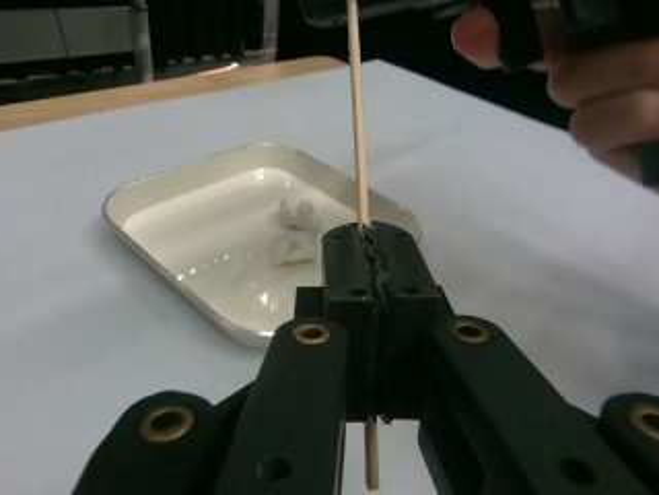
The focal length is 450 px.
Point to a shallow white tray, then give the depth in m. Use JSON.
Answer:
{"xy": [155, 188], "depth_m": 0.283}

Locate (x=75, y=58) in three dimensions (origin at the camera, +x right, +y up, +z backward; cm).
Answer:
(-104.4, 77.3, -180.3)

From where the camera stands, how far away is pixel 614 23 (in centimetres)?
14.6

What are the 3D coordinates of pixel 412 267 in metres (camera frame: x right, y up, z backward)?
(0.016, -0.004, -0.084)

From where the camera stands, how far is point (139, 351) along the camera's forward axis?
0.20 metres

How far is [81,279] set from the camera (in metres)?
0.23

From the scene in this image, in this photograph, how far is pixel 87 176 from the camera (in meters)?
0.30

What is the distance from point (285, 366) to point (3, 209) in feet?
0.92

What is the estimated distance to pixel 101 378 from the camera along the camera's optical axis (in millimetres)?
188

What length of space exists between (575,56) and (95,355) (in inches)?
8.83

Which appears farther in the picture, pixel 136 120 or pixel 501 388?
pixel 136 120

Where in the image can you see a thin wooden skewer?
(359, 114)

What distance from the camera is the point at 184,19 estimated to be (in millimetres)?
2061

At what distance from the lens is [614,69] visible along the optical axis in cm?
14.5

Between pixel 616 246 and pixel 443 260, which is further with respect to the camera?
pixel 616 246

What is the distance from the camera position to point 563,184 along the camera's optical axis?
40.5cm

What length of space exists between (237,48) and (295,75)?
2.03 meters

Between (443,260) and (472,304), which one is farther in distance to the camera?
(443,260)

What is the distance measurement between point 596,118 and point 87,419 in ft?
0.72
